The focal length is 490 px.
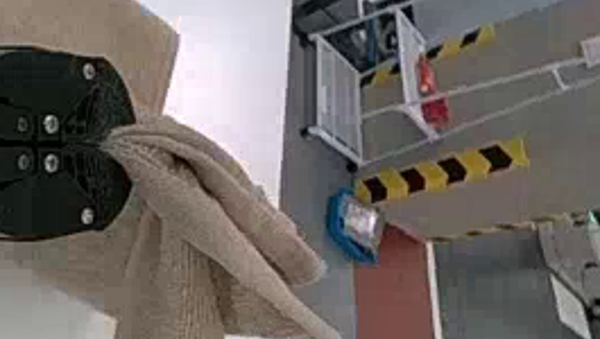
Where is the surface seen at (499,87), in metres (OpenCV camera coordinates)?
(0.873, -0.364, 2.129)

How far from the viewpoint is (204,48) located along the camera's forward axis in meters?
0.50

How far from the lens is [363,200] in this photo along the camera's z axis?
239.1 centimetres

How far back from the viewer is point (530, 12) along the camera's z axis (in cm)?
216.9

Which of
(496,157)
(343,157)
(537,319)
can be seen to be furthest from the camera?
(537,319)

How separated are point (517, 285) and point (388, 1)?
3.17 meters

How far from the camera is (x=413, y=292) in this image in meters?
2.79

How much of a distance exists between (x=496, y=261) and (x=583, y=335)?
3.23 m

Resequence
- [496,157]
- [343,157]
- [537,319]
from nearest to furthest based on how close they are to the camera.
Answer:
1. [496,157]
2. [343,157]
3. [537,319]

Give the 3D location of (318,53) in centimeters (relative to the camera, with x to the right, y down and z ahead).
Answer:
(8.6, -56.3, 233.9)

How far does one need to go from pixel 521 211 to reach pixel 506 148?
582mm

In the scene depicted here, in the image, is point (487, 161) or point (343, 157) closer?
point (487, 161)

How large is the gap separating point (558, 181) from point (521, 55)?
22.84 inches

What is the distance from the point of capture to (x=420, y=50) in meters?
2.26

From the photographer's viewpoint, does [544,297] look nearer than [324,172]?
No

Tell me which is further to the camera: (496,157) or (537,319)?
(537,319)

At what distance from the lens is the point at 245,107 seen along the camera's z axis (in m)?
0.52

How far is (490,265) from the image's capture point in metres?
4.12

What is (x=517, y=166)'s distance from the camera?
199.7 centimetres

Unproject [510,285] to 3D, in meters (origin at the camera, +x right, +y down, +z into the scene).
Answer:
(1.892, 1.044, 4.468)

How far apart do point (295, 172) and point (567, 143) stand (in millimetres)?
1079

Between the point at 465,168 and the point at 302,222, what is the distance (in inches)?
29.00

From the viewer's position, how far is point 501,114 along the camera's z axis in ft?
6.77
